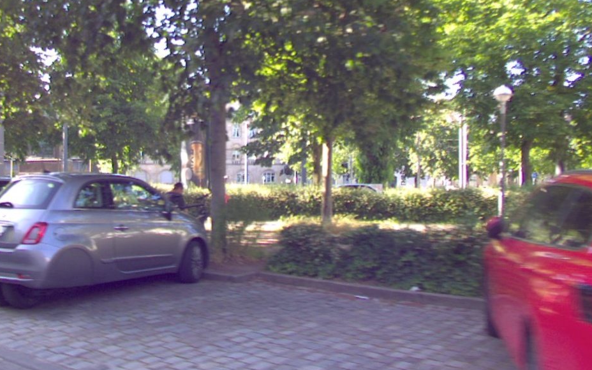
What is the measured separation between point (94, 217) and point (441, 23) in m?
6.68

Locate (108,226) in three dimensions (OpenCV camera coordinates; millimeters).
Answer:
(-2149, 469, 7081)

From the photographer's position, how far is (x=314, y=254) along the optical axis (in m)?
9.18

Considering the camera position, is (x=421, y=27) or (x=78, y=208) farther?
(x=421, y=27)

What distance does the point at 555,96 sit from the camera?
2419 cm

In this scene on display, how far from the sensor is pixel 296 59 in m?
11.4

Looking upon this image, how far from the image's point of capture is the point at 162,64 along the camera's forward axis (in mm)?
12182

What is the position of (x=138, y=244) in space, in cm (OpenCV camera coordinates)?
(-188, 69, 741)

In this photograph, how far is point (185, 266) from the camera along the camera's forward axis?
27.3 ft

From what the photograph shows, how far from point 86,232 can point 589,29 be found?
2269cm

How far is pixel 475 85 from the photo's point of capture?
25152 millimetres

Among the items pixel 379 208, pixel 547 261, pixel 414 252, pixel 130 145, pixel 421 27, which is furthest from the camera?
pixel 130 145

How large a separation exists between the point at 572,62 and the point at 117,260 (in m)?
21.9

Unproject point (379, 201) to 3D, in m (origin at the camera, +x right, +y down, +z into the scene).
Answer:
(2.57, 0.52, 21.11)

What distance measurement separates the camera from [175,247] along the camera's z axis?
8.17 meters

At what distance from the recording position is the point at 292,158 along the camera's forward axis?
76.0ft

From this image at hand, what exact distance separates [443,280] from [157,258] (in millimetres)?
3457

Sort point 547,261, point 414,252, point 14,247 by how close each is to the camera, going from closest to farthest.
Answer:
1. point 547,261
2. point 14,247
3. point 414,252

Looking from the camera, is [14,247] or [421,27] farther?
[421,27]

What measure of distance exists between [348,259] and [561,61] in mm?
19158

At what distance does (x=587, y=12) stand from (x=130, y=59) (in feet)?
62.1

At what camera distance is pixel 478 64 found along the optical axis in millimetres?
26868
